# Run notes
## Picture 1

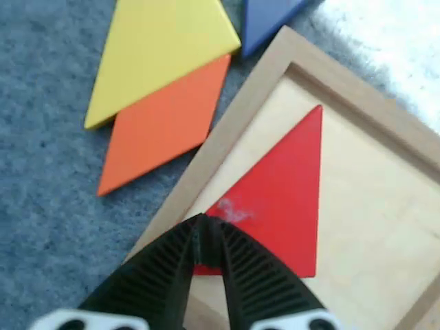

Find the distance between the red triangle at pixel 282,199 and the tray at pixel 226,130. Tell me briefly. Roughly 34 mm in a straight line.
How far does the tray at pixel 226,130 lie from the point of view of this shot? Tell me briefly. 119 mm.
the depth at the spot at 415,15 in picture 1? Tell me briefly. Somewhere near 117 mm.
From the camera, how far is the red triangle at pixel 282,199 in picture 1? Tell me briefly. About 121 mm from the camera.
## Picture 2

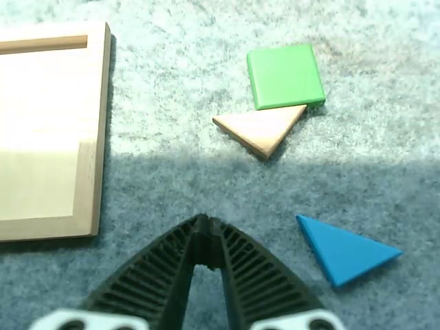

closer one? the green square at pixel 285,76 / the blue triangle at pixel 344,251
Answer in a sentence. The nearer one is the blue triangle.
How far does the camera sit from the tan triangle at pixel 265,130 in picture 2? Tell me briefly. About 154 mm from the camera.
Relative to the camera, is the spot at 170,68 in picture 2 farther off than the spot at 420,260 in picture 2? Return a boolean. True
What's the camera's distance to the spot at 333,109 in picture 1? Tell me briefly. Estimated at 121 mm.
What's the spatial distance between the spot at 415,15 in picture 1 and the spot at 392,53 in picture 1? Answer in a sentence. It comes to 17 mm.
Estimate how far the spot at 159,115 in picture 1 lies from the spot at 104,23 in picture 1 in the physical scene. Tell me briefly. Approximately 40 mm.
